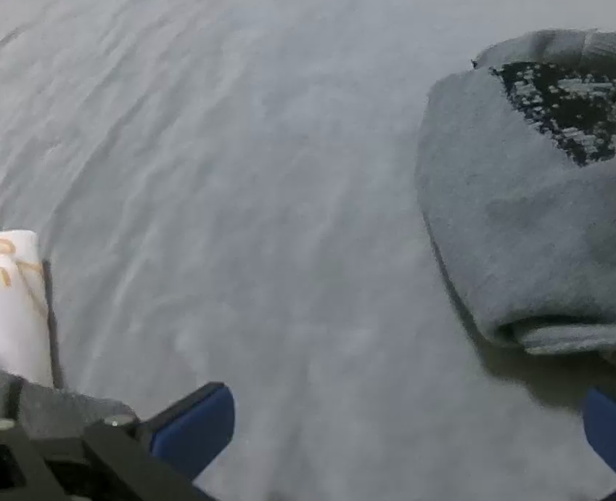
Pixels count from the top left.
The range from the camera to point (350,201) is 274 mm.
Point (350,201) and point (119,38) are 320 mm apart.
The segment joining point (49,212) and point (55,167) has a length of 45 mm.
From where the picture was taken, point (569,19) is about 367 mm away.
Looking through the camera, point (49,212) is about 313 mm away.
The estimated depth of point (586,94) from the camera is 225 mm.
